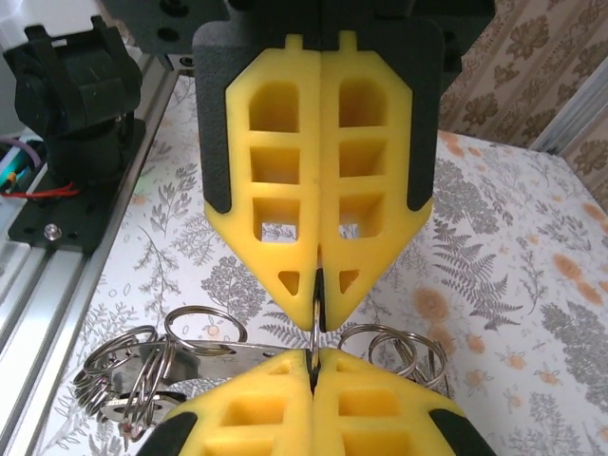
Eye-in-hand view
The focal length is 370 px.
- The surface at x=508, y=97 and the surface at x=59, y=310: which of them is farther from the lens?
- The surface at x=508, y=97.
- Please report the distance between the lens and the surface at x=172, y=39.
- Approximately 10.3 centimetres.
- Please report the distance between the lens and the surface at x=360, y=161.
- Approximately 8.6 centimetres.
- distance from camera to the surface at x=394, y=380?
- Approximately 7.3 centimetres.
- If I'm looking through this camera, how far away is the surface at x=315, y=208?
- Approximately 8.1 centimetres.
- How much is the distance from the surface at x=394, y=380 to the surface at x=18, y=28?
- Approximately 33.4 centimetres.
